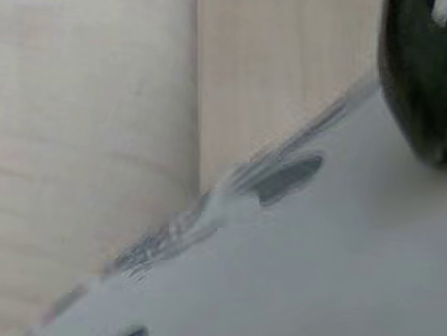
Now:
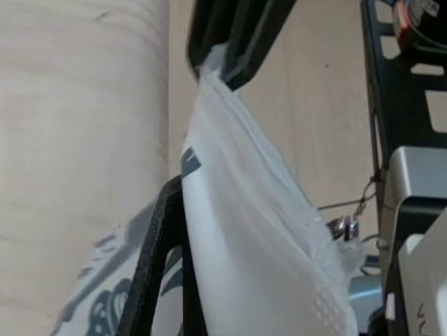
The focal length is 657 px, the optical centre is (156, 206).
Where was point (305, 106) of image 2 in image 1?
[316, 23]
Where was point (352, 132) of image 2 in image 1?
[364, 51]
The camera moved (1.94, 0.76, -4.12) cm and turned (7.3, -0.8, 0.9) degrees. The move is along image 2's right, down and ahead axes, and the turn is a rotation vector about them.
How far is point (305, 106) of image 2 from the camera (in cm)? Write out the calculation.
In image 1: (316, 23)
Lens distortion: small
With the camera's turn undone = (316, 23) rotated by (-7.3, 0.8, -0.9) degrees = (319, 108)
Parallax in x = 319 - 305 = 14 px
Pixels from centre = 319 - 156 = 163 px
Depth = (focal length × move right - pixels from centre × move ahead) / parallax = (657 × 1.94 - 163 × (-4.12)) / 14 = (1274.58 - (-671.56)) / 14 = 1946.14 / 14 = 139.0 cm
